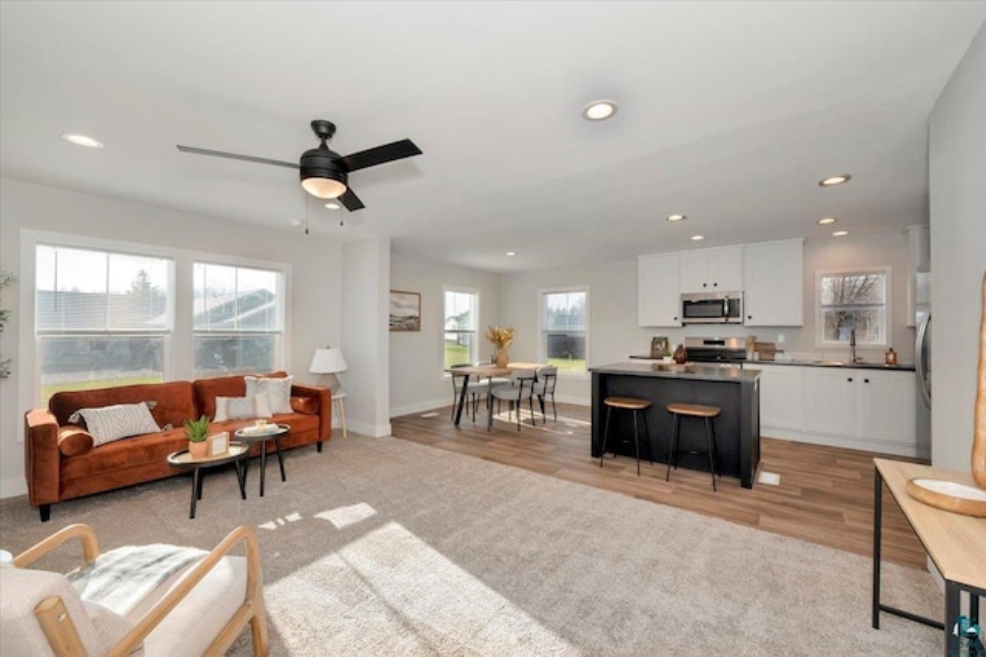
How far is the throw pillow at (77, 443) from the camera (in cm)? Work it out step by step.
Opposite edges: (58, 441), (93, 441)
Real size ~ 25.4 cm
Size in pixels = 93 - 58 = 35 px
Focal length ~ 420 px
Depth = focal length * real size / size in pixels = 420 * 25.4 / 35 = 304.8 cm
